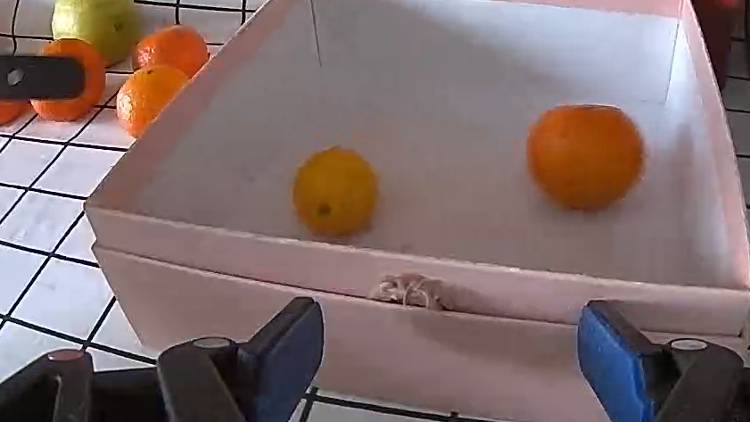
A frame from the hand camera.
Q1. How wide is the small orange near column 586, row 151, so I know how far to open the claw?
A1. 0.046 metres wide.

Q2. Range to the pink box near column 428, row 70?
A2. That's 0.348 metres.

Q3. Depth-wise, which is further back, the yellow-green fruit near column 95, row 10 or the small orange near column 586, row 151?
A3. The yellow-green fruit is further away.

